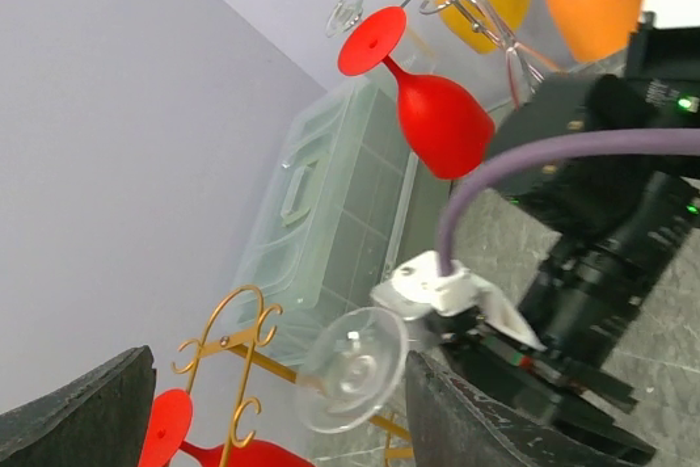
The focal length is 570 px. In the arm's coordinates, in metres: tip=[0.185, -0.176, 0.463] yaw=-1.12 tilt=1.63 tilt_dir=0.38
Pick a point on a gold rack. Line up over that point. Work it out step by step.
Gold rack: at (245, 341)
Going straight down, the gripper lands: below the picture
Gap right in the picture ≈ -0.202 m
Gap up in the picture ≈ 0.199 m
Picture right, in the arm's axes = (cos(yaw), sin(yaw)) = (cos(-1.12), sin(-1.12)) = (0.436, -0.900)
Picture up, in the arm's axes = (-sin(yaw), cos(yaw)) = (0.900, 0.436)
Move = gap right × picture right + gap up × picture up = -0.202 × (0.436, -0.900) + 0.199 × (0.900, 0.436) = (0.091, 0.269) m
Goal = tip + move = (0.185, -0.176) + (0.091, 0.269) = (0.276, 0.093) m
Distance to move = √(0.091² + 0.269²) = 0.284 m
Lined up already (within 0.02 m)? 0.284 ≥ 0.02, so no
